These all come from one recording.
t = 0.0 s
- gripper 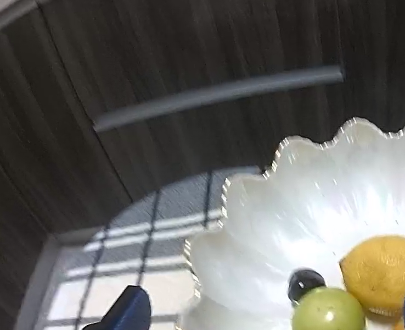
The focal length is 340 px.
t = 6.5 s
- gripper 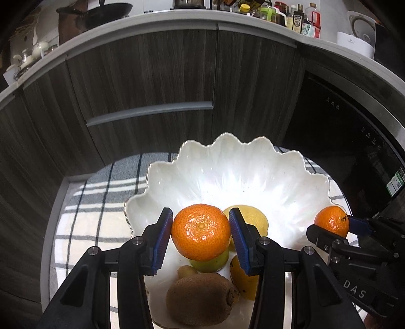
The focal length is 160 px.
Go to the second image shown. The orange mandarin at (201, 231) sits 10 cm from the camera.
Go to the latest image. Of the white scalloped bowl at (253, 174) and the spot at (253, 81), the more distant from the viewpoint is the spot at (253, 81).
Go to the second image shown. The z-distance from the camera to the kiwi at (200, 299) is 9 cm.
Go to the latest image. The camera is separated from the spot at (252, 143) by 24 cm.
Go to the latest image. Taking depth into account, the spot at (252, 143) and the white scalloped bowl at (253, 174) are 5 cm apart.
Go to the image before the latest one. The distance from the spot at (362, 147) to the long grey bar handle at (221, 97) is 48 cm.
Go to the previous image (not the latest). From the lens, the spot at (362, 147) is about 27 cm away.
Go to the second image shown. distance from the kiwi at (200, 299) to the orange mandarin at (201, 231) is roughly 6 cm
